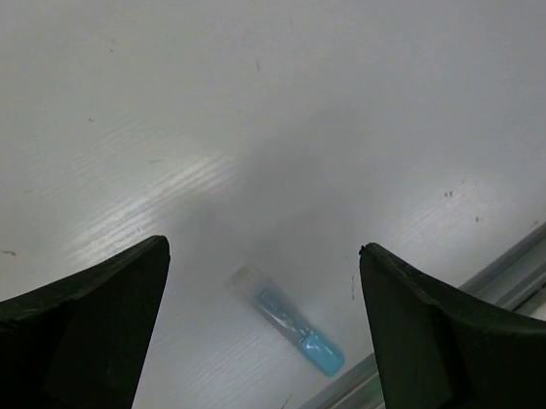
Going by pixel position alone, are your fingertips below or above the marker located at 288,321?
above

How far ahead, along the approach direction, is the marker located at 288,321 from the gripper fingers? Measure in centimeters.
4.9 cm

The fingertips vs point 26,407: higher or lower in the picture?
higher

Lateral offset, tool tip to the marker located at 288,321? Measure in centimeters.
right by 1.4 cm

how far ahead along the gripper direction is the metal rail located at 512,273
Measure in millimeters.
109 mm

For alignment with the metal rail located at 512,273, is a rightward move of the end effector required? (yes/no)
yes

